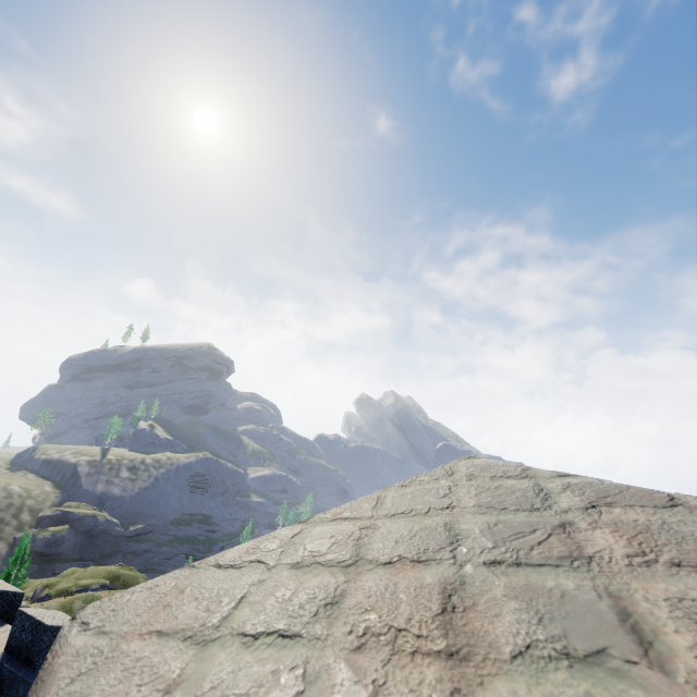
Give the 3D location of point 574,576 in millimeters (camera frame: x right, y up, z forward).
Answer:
(403, -407, 621)

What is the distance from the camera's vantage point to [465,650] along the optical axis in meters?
0.51

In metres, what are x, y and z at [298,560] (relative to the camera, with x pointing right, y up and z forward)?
(-0.12, -0.52, 0.86)

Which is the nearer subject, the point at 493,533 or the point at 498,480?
the point at 493,533

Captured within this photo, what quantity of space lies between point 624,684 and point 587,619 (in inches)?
4.2

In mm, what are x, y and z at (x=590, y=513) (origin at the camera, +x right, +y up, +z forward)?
(567, -386, 815)

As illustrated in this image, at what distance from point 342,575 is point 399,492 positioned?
0.45 meters

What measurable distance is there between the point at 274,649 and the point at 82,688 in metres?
0.33

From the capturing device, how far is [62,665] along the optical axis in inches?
25.5

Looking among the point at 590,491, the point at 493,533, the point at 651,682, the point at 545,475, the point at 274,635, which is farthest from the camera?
the point at 545,475

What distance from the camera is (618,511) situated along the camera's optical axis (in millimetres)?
803

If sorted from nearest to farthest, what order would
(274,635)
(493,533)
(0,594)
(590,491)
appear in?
(274,635), (493,533), (590,491), (0,594)

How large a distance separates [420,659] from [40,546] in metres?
101

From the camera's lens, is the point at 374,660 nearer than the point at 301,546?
Yes

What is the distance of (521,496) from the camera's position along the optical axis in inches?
38.3

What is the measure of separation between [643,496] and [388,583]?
66 cm

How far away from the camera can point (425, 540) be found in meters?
0.84

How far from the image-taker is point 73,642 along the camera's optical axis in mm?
711

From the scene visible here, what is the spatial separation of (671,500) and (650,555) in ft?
0.85

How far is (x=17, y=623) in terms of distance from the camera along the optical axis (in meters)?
9.27

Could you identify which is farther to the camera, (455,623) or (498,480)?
(498,480)

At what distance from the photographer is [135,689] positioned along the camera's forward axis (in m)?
0.56

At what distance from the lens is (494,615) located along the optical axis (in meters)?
0.57
